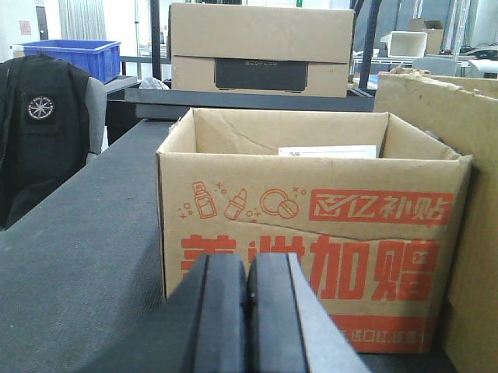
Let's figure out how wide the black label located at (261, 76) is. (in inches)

~3.1 in

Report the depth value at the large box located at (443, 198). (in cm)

~26.7 cm

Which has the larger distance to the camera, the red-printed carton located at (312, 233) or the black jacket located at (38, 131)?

The black jacket

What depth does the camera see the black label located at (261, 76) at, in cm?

~107.0 cm

